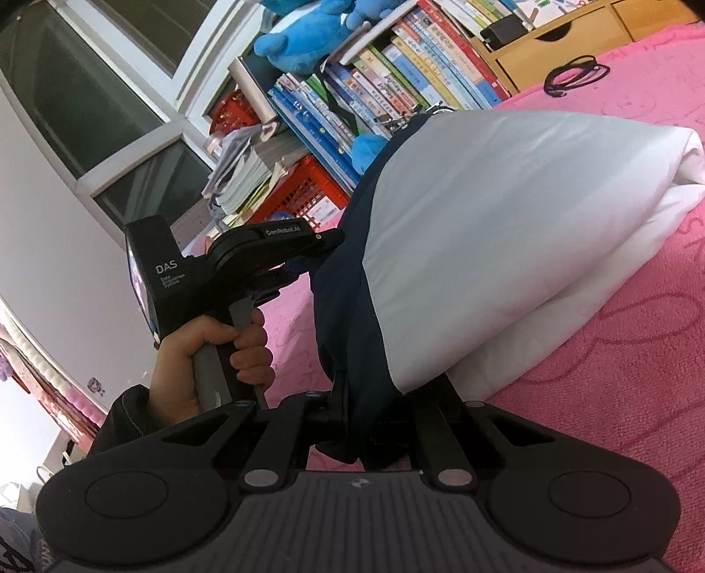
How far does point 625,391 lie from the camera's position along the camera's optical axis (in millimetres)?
81

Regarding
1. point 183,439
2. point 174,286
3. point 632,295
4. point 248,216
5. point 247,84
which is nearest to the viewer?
point 183,439

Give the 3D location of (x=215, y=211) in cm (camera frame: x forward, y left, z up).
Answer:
(75.4, 37.0, 23.0)

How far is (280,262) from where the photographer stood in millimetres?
248

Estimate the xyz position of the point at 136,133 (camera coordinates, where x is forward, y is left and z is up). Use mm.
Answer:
(747, 702, 527)

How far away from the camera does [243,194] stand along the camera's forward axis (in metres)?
0.609

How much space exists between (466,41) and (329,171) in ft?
1.122

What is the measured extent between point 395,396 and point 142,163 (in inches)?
37.45

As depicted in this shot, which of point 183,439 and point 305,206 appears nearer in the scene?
point 183,439

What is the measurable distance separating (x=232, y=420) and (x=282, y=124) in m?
0.614

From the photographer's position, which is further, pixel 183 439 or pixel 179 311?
pixel 179 311

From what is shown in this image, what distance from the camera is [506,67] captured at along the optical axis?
361mm

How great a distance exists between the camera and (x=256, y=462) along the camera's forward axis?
0.060 metres

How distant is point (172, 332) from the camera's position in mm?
199

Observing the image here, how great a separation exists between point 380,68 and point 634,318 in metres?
0.546

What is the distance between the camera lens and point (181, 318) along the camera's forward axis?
19.9 cm

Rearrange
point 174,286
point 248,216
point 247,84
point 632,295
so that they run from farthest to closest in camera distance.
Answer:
1. point 248,216
2. point 247,84
3. point 174,286
4. point 632,295

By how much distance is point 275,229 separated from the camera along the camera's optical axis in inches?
9.09

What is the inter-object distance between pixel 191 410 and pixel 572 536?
0.225 meters

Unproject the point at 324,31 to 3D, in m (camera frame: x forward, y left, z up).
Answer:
(0.419, 0.063, 0.463)

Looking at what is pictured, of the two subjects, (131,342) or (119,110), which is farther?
(119,110)

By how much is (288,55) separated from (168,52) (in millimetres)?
596

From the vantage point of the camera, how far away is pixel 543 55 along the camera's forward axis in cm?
32.0
